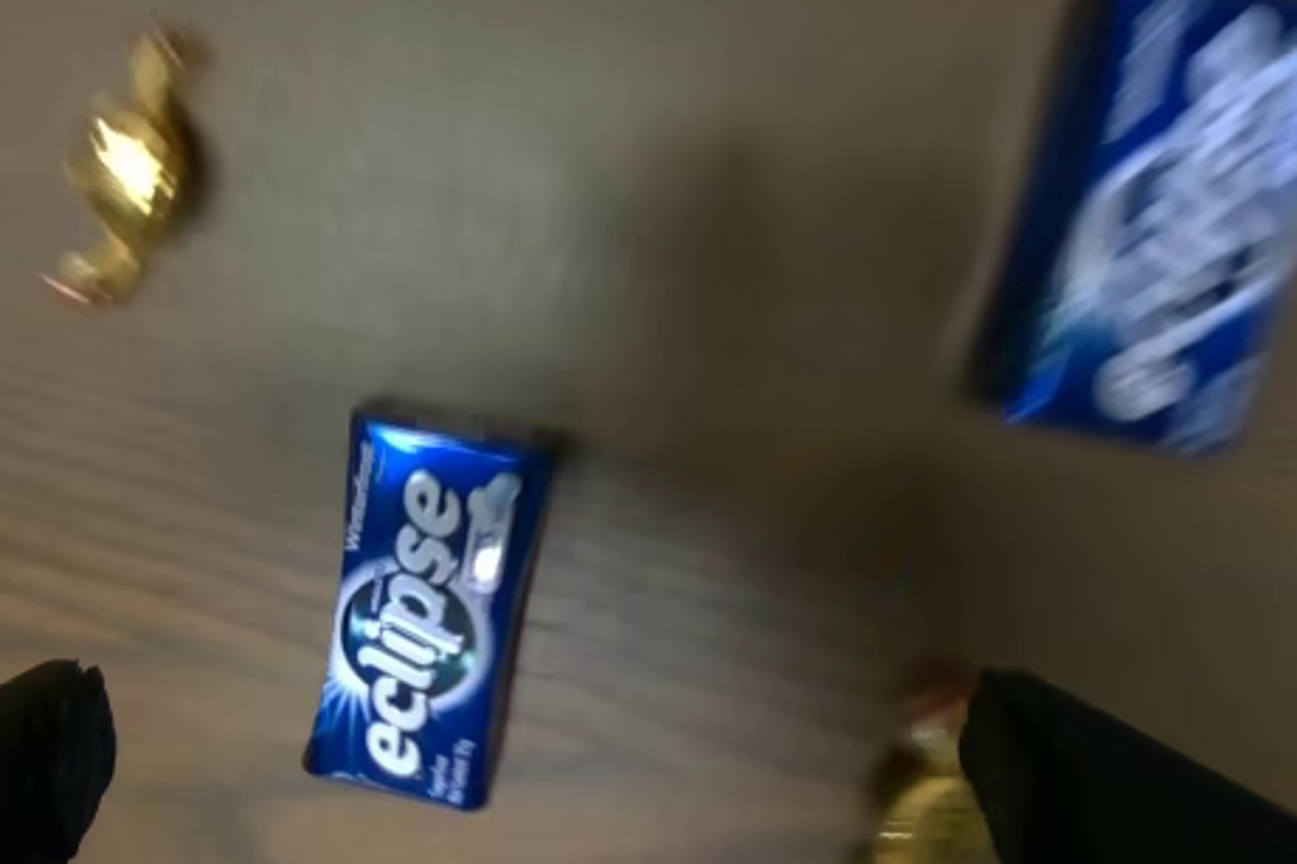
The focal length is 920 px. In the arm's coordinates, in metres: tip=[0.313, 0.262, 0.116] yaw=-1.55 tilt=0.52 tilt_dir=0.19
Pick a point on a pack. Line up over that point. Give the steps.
Pack: at (426, 609)
Spot straight below the gripper: (644, 458)
Error right in the picture ~ -0.051 m
Error up in the picture ~ -0.035 m
Picture right, in the arm's axes = (cos(yaw), sin(yaw)) = (cos(-1.55), sin(-1.55)) = (0.021, -1.000)
Picture up, in the arm's axes = (-sin(yaw), cos(yaw)) = (1.000, 0.021)
Move = error right * picture right + error up * picture up = -0.051 * (0.021, -1.000) + (-0.035) * (1.000, 0.021) = (-0.036, 0.050) m
Goal = tip + move = (0.313, 0.262) + (-0.036, 0.050) = (0.277, 0.312) m
Distance to move = sqrt((-0.036)**2 + 0.050**2) = 0.062 m
Lined up before the move (within 0.02 m)? 0.062 >= 0.02, so no
